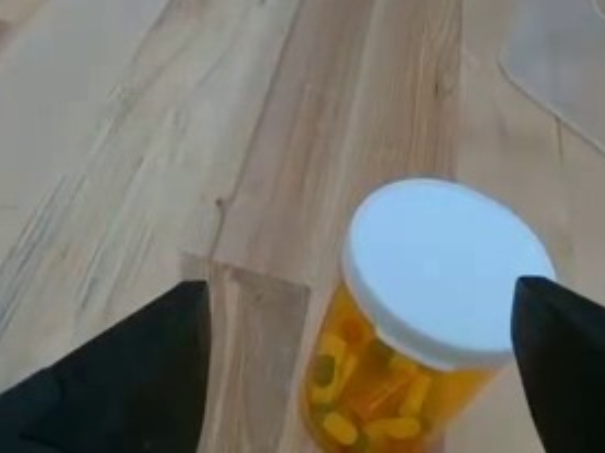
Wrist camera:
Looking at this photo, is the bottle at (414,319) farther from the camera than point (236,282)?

no

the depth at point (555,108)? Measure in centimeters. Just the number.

31.2

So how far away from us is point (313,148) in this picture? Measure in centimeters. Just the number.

26.8

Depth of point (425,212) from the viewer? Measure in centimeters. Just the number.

16.1

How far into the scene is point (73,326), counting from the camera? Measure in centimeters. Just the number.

20.1

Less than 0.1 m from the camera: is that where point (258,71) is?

no

